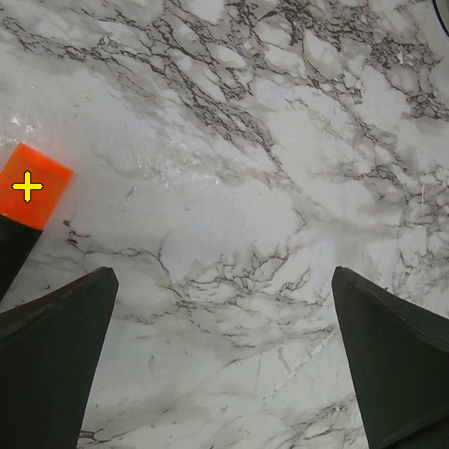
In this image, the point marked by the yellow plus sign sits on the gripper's left.
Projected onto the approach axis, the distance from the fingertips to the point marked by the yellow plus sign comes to 1.5in.
